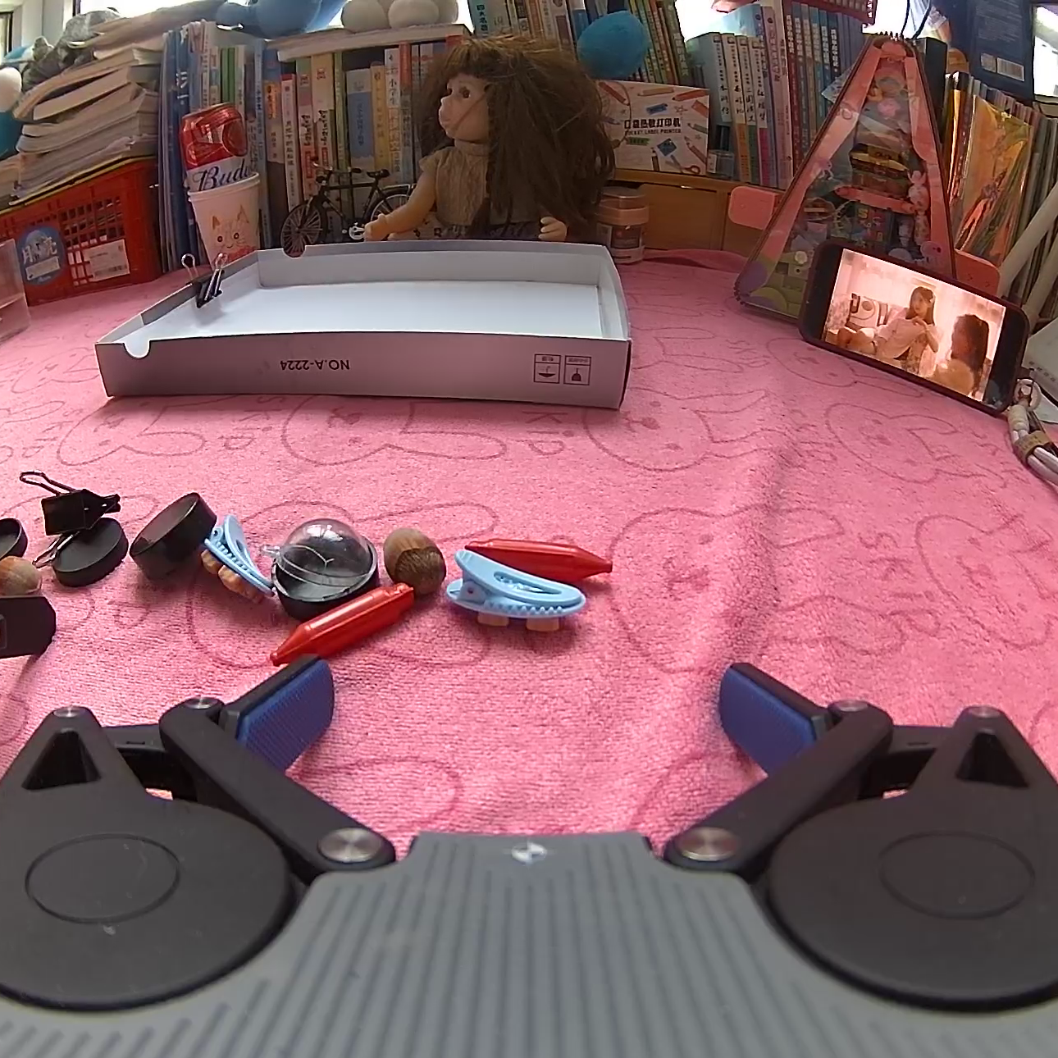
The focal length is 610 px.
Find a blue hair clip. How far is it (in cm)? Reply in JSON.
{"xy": [495, 590], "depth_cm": 17.4}
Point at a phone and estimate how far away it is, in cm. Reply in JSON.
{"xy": [887, 312], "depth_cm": 35.8}
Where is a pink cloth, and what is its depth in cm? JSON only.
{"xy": [791, 508], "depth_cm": 23.0}
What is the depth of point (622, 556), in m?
0.206
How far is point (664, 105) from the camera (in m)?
0.500
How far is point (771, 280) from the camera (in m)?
0.421
